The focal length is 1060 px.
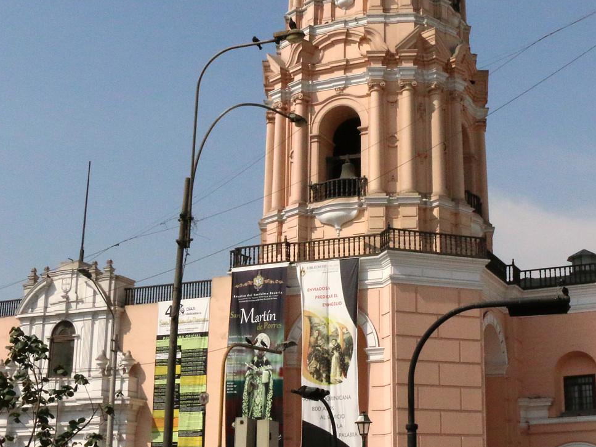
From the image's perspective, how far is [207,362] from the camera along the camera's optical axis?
32951 millimetres

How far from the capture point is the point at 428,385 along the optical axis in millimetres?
29245

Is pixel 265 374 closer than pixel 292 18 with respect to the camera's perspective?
Yes

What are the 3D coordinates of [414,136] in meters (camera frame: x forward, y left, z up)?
(32.37, -3.58, 2.68)

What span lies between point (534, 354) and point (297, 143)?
10.5 m

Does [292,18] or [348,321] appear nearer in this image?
[348,321]

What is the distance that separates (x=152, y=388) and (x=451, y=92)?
13.5m

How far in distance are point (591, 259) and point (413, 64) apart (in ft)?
31.0

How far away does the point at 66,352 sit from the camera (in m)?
36.4

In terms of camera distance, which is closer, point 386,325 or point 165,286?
point 386,325

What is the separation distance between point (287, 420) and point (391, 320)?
424 cm

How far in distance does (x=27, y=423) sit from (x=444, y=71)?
17.7 metres

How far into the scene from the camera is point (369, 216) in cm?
3155

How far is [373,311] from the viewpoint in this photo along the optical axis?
30.2 metres

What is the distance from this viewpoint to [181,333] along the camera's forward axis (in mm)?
33506

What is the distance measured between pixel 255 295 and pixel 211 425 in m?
4.27

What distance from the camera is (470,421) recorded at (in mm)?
29327

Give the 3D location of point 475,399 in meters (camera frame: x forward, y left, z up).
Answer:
(29.54, -4.98, -4.94)

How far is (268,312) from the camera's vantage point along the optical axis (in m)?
30.7

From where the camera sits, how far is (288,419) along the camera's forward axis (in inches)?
1205

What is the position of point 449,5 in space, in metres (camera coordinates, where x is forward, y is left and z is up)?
(35.10, -5.07, 7.32)
